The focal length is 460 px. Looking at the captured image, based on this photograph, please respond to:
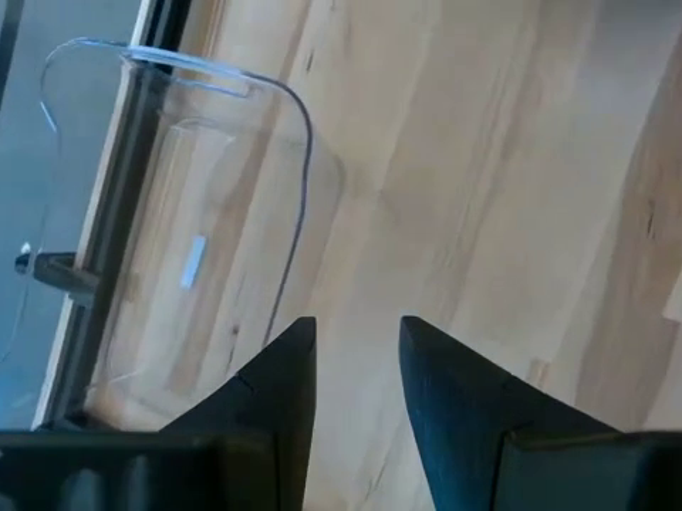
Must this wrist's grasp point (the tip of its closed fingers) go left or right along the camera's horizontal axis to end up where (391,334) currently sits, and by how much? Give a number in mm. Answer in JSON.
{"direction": "right", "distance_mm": 28}

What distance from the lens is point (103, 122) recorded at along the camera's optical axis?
0.351 m

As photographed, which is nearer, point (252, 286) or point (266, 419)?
point (266, 419)

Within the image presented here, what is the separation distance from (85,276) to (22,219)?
143.9 centimetres

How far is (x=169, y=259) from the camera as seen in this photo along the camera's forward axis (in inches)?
13.78

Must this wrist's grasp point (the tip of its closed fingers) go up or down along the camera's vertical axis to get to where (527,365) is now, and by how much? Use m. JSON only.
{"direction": "down", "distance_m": 0.048}

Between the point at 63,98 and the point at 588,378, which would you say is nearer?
the point at 588,378

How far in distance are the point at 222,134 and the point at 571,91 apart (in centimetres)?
23.4

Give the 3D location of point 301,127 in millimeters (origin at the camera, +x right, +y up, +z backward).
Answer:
(-28, 90, -323)

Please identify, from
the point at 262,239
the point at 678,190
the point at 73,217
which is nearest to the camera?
the point at 678,190

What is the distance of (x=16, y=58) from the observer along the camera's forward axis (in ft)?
4.845

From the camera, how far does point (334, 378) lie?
31.9 cm

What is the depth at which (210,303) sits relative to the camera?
0.342m

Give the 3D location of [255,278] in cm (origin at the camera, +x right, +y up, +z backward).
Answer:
(-6.3, -1.7, -33.3)

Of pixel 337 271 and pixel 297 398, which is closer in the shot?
pixel 297 398

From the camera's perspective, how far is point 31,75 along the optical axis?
146.0 centimetres

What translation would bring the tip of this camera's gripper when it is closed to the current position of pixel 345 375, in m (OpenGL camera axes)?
(-0.002, -0.063, -0.207)

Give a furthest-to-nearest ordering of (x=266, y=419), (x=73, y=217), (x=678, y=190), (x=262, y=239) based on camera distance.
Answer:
(x=73, y=217) > (x=262, y=239) > (x=678, y=190) > (x=266, y=419)

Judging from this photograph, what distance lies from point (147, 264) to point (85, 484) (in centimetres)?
34.7

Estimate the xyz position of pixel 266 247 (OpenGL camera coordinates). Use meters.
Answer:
(-0.054, 0.006, -0.330)

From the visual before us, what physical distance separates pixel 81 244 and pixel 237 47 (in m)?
0.194

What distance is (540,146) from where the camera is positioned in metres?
0.286

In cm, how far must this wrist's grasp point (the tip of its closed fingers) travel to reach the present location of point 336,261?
20.9

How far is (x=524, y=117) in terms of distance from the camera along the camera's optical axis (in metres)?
0.288

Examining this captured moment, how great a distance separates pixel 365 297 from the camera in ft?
1.027

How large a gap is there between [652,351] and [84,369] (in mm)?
400

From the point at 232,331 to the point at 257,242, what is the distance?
69 millimetres
